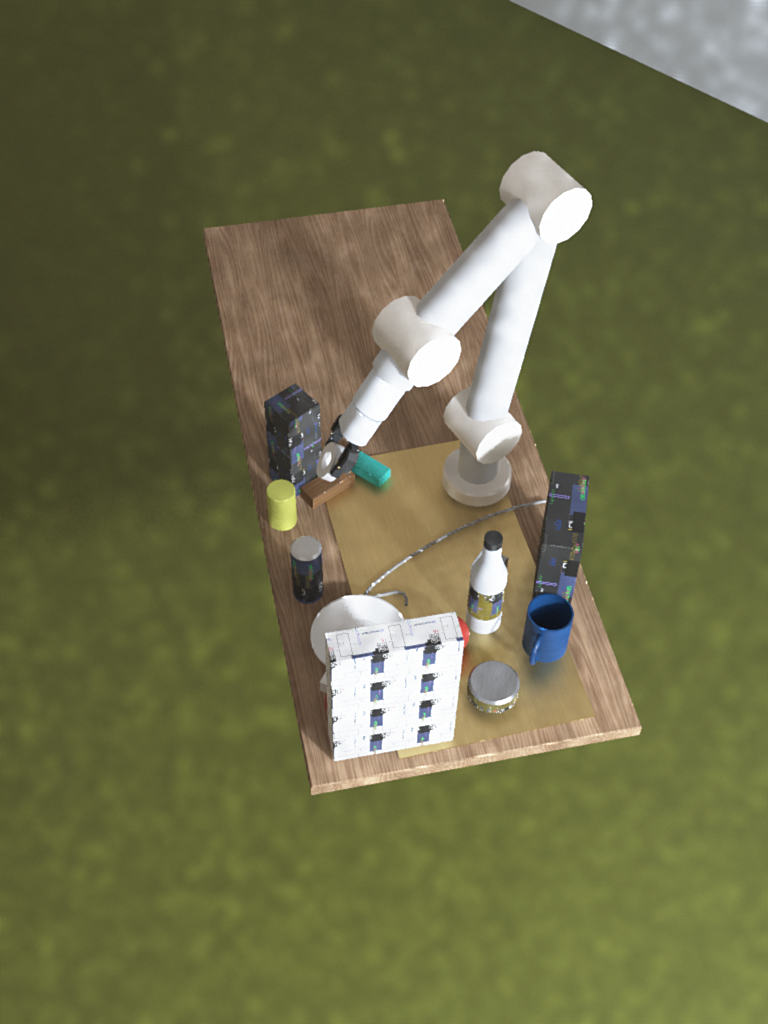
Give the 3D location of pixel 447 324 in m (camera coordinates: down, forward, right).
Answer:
(-0.286, 2.025, 0.097)

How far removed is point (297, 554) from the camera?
87.06 inches

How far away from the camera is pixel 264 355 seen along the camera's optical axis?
2693 millimetres

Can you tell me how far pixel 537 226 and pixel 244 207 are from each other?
8.283 feet

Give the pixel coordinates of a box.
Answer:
(393, 685)

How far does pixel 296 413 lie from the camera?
230.9 cm

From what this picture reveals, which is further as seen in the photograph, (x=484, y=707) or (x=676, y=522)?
(x=676, y=522)

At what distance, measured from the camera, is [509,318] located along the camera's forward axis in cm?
215.0

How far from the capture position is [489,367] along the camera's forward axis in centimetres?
223.0

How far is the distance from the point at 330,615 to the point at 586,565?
1.333 metres

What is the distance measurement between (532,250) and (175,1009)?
1.710m

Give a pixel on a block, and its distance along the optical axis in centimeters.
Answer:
(325,489), 243.4 centimeters

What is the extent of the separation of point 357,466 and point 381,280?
1.801ft

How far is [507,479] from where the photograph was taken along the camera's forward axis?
8.026ft

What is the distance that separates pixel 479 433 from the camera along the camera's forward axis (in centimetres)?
230.8

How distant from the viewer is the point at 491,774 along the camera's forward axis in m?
3.073

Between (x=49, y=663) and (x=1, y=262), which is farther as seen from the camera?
(x=1, y=262)

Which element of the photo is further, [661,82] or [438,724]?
[661,82]

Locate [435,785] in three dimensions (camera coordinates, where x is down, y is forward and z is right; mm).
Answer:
(629, 3054, 118)
